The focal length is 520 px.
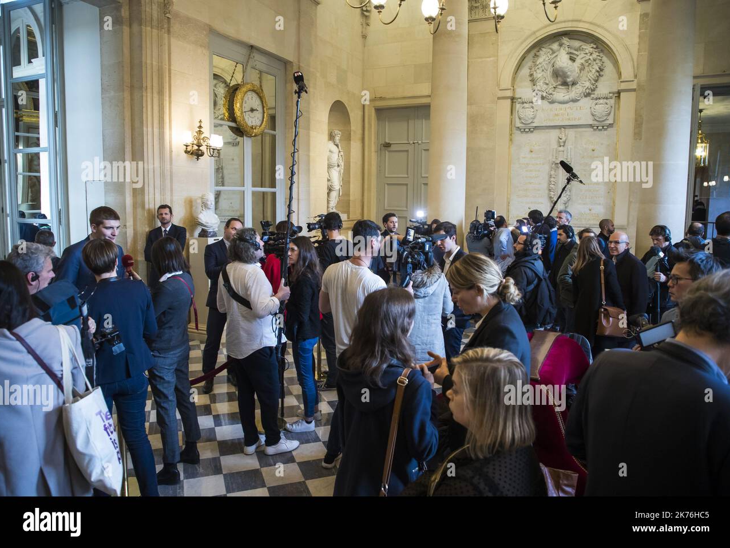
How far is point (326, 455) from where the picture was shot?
3.81 metres

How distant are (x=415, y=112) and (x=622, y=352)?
12.7 m

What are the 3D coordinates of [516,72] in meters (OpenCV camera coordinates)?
(3.62, -4.82, 12.38)

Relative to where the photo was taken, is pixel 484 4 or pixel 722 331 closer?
pixel 722 331

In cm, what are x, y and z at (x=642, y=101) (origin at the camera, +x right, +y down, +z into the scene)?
(606, -376, 1127)

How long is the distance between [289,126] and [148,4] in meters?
3.81

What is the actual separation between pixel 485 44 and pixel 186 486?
1205 centimetres

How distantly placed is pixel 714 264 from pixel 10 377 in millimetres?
3555

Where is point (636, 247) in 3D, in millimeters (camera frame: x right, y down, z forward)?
(4873, -472, 9271)

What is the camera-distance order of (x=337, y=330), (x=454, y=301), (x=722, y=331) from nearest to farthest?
(x=722, y=331), (x=454, y=301), (x=337, y=330)

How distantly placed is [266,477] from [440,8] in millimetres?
8148

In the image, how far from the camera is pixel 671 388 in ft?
4.87

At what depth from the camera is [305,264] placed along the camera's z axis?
4.30 meters

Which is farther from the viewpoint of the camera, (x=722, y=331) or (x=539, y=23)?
(x=539, y=23)

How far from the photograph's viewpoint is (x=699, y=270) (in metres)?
2.96

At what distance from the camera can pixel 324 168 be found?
1206 centimetres

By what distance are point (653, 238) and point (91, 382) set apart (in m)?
6.03

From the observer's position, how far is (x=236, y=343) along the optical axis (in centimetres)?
382

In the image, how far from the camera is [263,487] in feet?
11.6

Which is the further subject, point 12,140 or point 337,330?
point 12,140

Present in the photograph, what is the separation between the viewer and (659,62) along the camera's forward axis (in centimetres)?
865

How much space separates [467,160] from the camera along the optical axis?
1289 centimetres

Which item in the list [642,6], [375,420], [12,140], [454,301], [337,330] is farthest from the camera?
[642,6]
